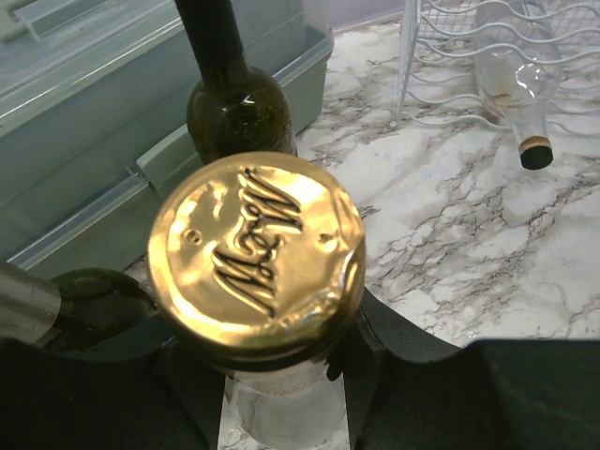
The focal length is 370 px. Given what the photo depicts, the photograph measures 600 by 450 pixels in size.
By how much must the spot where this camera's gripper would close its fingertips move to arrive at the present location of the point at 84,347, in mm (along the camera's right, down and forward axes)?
(-95, 36, 20)

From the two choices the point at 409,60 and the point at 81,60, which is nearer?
the point at 81,60

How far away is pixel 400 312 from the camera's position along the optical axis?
370 millimetres

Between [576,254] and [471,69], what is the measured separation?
0.296 m

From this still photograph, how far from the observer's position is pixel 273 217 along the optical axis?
0.260ft

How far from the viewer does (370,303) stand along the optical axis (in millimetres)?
104

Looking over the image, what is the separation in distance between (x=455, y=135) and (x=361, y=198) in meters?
0.157

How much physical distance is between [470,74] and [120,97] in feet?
1.512

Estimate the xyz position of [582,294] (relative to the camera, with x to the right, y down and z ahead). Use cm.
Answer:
(28.1, 6.6, 36.5)

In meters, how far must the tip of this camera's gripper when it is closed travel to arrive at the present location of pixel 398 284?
0.261

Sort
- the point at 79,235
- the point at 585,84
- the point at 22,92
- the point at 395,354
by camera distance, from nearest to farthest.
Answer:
the point at 395,354, the point at 22,92, the point at 79,235, the point at 585,84

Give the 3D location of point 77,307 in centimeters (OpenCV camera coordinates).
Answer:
(-10.6, 3.6, 17.1)

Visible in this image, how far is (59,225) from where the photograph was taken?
0.309 m

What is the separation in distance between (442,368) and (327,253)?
0.036 m

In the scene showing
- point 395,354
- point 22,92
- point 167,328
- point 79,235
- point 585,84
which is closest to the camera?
point 395,354

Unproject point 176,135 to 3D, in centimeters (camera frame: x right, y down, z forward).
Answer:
(-11.0, -8.2, 31.9)

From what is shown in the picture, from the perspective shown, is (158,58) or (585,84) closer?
(158,58)

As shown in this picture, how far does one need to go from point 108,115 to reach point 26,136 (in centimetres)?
5.7

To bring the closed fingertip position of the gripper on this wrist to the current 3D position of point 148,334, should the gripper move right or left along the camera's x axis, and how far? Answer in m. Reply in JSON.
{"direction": "left", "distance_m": 0.027}

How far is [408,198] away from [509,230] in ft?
0.378

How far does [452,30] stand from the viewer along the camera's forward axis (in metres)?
0.567

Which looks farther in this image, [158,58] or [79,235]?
[79,235]

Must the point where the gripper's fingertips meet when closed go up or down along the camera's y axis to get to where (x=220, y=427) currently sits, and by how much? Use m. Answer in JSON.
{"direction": "down", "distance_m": 0.162}

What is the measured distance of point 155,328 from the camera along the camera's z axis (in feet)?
0.279

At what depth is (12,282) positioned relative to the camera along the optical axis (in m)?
0.139

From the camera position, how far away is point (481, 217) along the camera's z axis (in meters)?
0.415

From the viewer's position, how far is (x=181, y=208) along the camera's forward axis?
3.14 inches
